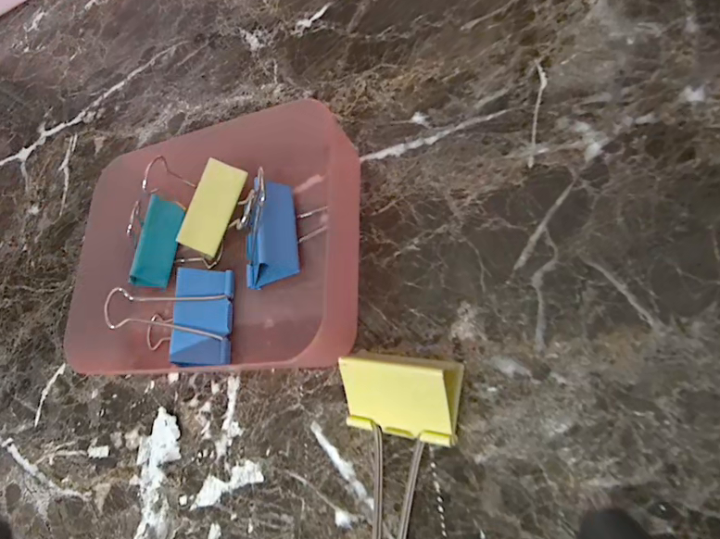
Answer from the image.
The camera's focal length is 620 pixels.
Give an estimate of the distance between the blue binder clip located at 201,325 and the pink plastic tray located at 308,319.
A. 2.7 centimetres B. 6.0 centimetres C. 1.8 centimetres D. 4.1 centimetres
B

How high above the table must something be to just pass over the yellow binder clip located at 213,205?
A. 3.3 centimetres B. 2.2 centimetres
A

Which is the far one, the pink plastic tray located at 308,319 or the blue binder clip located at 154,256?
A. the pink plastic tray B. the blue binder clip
B

